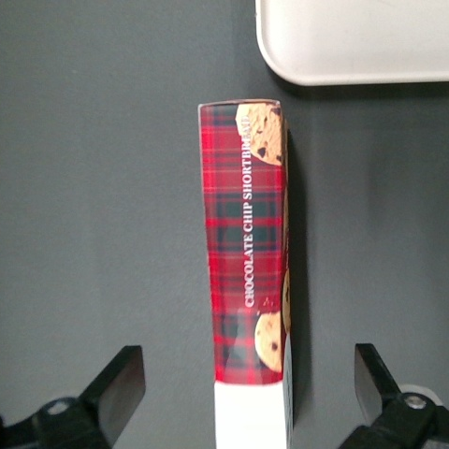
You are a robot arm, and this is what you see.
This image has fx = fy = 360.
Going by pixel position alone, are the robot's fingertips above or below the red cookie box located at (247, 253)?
below
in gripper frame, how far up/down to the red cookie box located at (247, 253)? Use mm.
up 38 mm
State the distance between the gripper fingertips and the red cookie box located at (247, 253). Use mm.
about 43 mm
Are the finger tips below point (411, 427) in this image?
no
